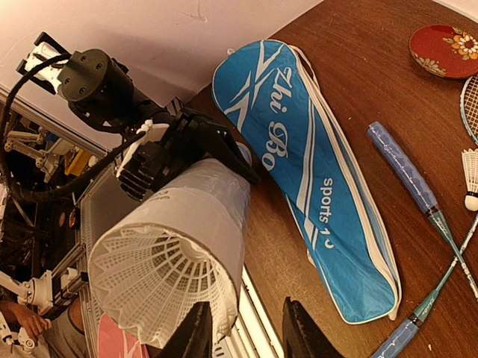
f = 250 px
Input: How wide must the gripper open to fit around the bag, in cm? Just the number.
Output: 12.7
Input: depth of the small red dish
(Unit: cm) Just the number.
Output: 33.4
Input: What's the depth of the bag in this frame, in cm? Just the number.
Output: 51.5
